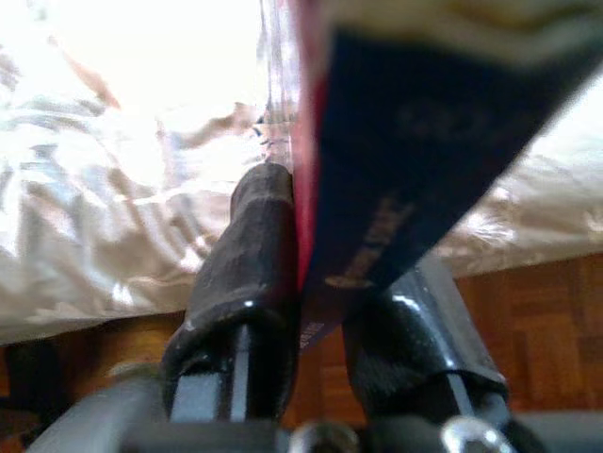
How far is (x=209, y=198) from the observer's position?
0.907 ft

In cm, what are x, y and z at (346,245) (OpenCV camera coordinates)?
(0.8, 0.4, 6.6)

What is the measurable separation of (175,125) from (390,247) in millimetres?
245

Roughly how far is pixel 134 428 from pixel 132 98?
267 millimetres

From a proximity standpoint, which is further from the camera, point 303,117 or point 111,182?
point 111,182

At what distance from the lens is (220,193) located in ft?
0.910

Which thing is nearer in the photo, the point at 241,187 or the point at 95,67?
the point at 241,187

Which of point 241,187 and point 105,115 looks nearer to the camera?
point 241,187

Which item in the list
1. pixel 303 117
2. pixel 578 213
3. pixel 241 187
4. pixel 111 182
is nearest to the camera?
pixel 303 117

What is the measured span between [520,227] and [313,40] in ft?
1.132

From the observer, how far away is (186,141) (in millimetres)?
275

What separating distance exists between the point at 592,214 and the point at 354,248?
366mm

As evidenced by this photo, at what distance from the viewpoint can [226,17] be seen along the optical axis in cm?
28.3

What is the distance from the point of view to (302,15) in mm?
41

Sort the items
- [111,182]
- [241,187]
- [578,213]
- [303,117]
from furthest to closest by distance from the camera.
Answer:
[578,213] → [111,182] → [241,187] → [303,117]

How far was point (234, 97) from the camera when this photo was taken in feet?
0.920

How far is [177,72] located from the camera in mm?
277

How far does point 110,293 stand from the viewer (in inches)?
11.51

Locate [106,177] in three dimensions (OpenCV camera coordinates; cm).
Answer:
(-13.7, -3.2, 26.6)

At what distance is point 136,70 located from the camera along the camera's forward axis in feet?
0.897

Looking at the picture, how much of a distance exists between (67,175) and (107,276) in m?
0.080

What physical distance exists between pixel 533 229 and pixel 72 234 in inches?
14.77

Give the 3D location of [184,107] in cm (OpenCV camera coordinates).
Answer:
(-8.5, -8.5, 27.5)
